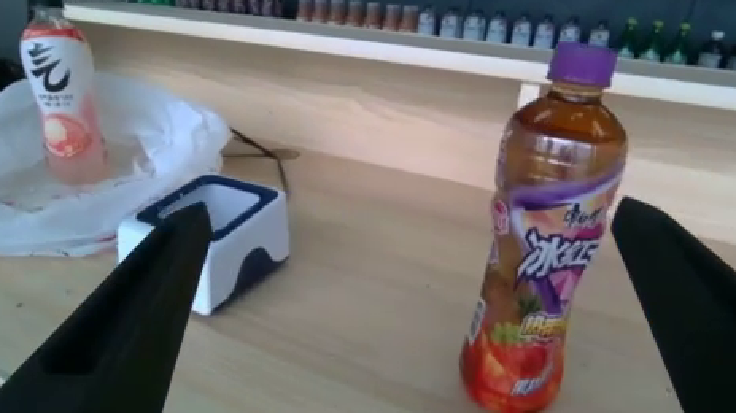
**Distance from camera to pixel (566, 165): does it exceed 31 cm?**
No.

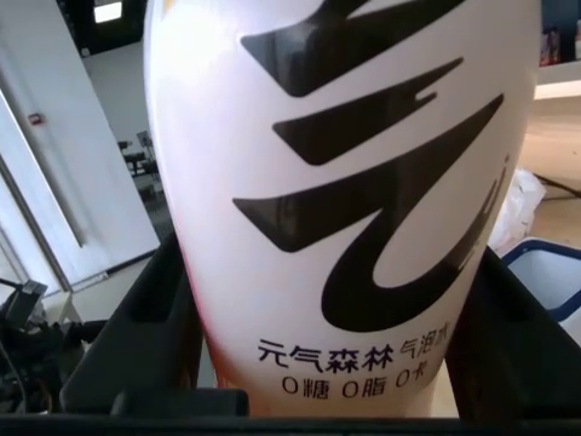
**Distance from camera to pixel (489, 287): does it exceed 16 cm?**
No.

